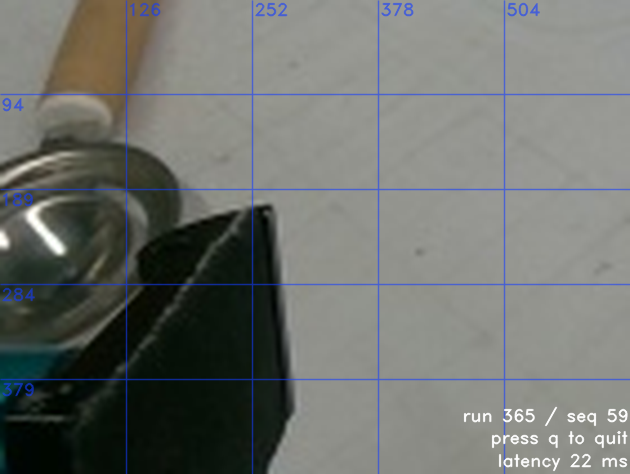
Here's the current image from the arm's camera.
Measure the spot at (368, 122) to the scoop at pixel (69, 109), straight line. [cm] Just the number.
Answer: 7.8
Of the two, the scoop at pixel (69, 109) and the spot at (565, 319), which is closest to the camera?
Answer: spot at (565, 319)
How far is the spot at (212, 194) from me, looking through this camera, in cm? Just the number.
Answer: 26.6
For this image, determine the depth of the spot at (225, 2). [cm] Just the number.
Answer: 32.8
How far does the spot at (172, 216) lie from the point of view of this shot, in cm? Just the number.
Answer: 24.6
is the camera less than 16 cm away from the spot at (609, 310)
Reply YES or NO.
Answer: NO.
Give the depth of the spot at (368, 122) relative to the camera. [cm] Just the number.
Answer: 26.9
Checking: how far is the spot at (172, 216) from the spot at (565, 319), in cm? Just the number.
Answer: 9.8
